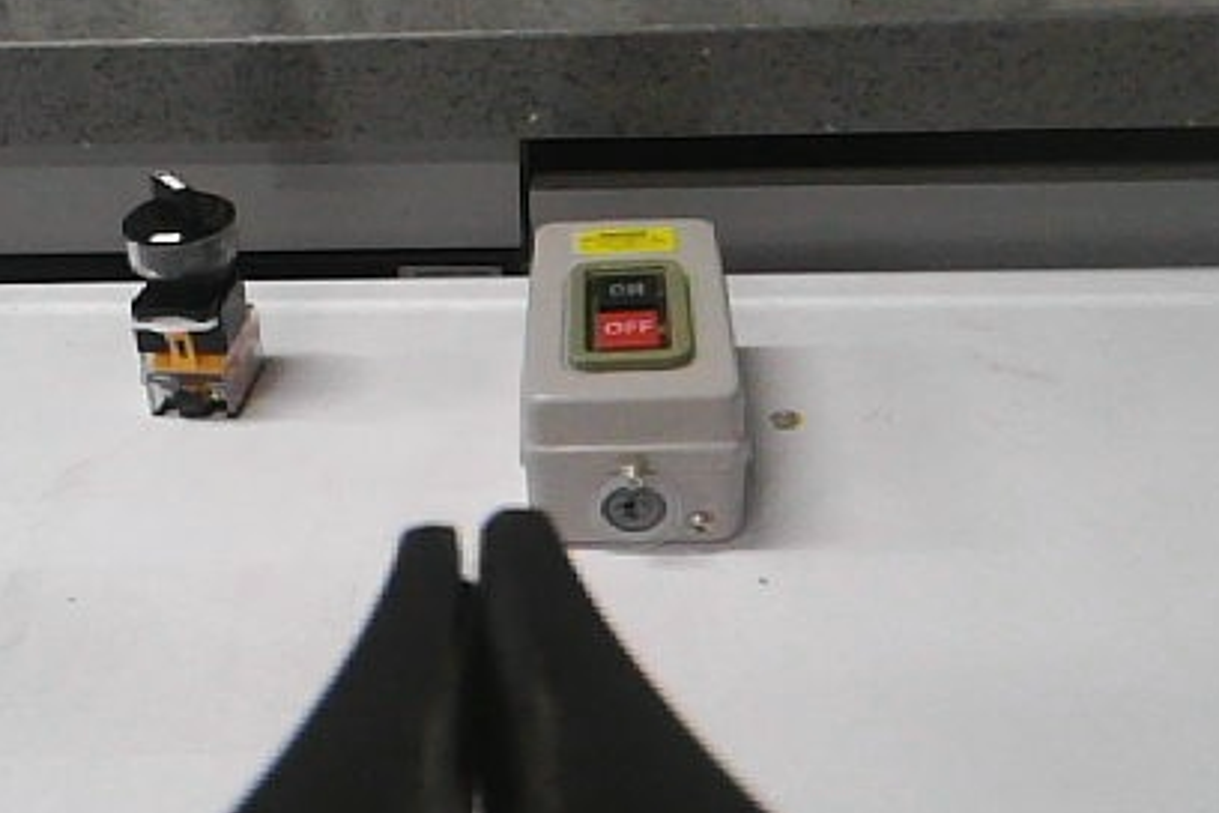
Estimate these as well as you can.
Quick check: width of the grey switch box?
Edge to edge, the grey switch box spans 0.055 metres.
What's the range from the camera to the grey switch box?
In camera coordinates, the grey switch box has a depth of 0.377 metres.
